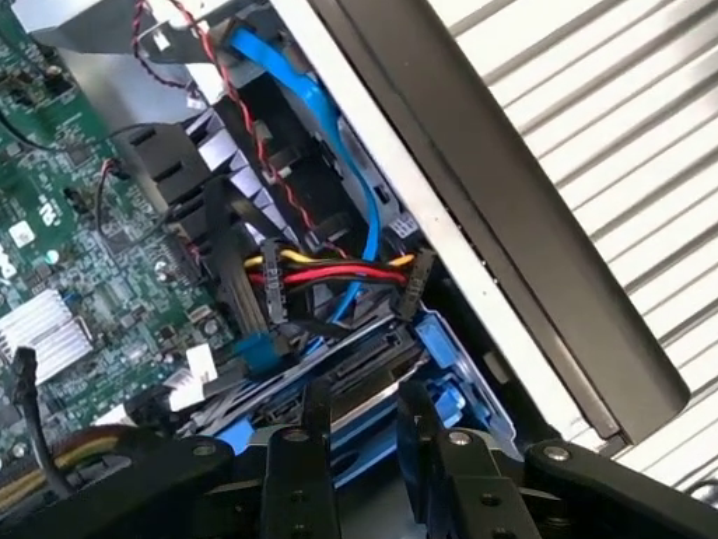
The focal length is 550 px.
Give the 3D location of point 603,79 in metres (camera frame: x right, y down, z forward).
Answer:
(0.164, -0.128, 0.372)

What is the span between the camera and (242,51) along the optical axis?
0.201 m

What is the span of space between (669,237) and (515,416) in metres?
0.241

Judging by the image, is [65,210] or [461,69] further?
[65,210]

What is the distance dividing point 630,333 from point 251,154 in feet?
0.546

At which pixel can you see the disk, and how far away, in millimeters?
[345, 373], 198 millimeters

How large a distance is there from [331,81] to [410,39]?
0.099ft

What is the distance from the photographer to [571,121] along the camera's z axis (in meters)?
0.370

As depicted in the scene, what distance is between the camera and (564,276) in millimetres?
184

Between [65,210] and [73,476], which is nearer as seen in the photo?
[73,476]

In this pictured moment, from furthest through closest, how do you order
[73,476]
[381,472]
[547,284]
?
1. [73,476]
2. [381,472]
3. [547,284]

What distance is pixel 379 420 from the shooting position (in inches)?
9.19

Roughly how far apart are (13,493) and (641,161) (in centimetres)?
40.6

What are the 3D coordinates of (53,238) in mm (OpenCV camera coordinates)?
(-184, -19, 320)

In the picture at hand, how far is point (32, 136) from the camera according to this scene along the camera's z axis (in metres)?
0.321

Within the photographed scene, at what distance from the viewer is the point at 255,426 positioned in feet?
0.636

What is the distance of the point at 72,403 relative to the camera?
31.9 cm

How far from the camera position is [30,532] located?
0.076 metres
